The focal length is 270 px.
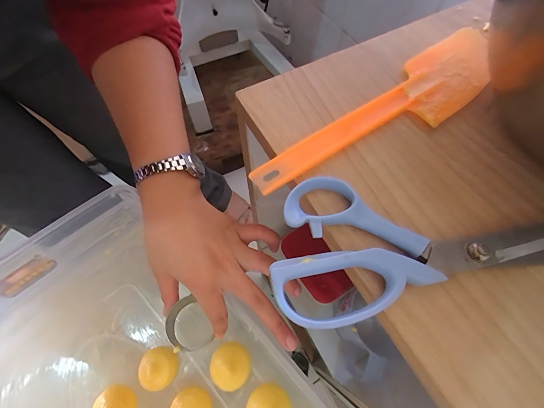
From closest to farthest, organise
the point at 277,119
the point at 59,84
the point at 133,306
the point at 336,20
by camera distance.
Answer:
1. the point at 277,119
2. the point at 133,306
3. the point at 59,84
4. the point at 336,20

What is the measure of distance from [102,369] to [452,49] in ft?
1.43

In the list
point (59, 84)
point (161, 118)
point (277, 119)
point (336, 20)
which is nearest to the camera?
point (277, 119)

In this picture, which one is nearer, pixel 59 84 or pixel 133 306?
pixel 133 306

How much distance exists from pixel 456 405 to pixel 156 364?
0.25 m

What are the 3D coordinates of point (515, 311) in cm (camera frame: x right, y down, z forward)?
(12.9, 5.7, 14.2)

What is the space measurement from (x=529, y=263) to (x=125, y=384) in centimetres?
34.4

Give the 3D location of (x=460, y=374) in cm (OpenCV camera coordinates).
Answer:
(9.1, 8.2, 12.9)

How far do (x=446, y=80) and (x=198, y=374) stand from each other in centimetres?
35.0

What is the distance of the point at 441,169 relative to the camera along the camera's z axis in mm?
181

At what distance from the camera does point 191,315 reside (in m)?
0.29

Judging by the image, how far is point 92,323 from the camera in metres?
0.29

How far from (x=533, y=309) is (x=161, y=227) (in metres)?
0.25

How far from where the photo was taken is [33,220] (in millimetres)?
428

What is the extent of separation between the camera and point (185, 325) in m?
0.29

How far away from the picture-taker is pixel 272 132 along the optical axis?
0.19m

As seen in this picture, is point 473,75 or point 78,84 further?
point 78,84

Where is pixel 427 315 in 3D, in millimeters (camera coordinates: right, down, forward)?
(82, 59, 141)

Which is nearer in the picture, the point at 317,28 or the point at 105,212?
the point at 105,212

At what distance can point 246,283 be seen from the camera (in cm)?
22.0

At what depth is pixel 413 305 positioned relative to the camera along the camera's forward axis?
0.14m

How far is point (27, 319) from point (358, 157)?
0.38 m

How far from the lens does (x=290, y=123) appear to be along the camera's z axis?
0.20 m
